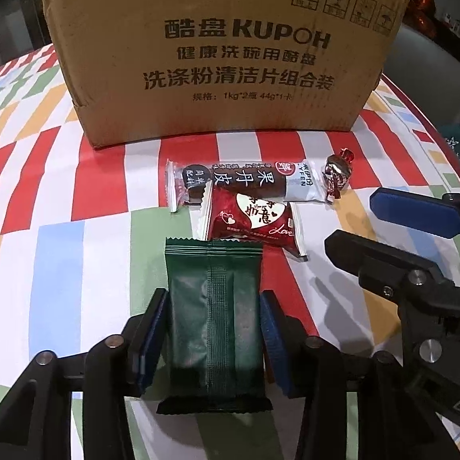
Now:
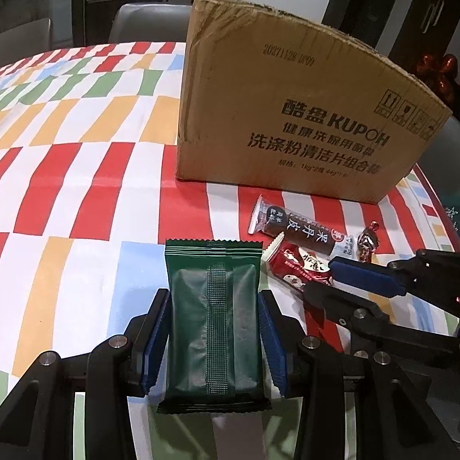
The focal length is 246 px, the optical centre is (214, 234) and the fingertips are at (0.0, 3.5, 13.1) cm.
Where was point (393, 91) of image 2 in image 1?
out of view
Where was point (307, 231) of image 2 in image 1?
[243, 178]
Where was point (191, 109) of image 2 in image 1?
[70, 72]
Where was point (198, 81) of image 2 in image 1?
[64, 43]
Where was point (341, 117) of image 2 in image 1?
[248, 21]
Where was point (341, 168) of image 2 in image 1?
[280, 88]
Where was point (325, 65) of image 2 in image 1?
out of view
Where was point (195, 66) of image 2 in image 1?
[56, 30]
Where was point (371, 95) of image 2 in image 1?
out of view
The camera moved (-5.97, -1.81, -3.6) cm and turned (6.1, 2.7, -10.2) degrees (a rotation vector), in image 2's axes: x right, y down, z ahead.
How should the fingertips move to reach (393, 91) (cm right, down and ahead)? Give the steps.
Same point in image 1: out of view, so can't triangulate
Estimated depth ≈ 12.0 cm
Right of the camera ≈ 13.1 cm
Down from the camera ≈ -10.4 cm
From the fingertips = (right, down, depth) - fingertips = (13.1, -10.4, 12.0) - (0.0, 3.5, 13.1) = (13.1, -13.9, -1.1) cm
Would closing now pinch that exact spot? no
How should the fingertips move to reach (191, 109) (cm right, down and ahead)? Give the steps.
Same point in image 1: (70, 72)
Lens distortion: too large to triangulate
Estimated depth ≈ 14.9 cm
Right of the camera ≈ -1.5 cm
Down from the camera ≈ -8.3 cm
From the fingertips = (right, down, depth) - fingertips = (-1.5, -8.3, 14.9) - (0.0, 3.5, 13.1) = (-1.5, -11.8, 1.8) cm
Would closing now pinch that exact spot? no
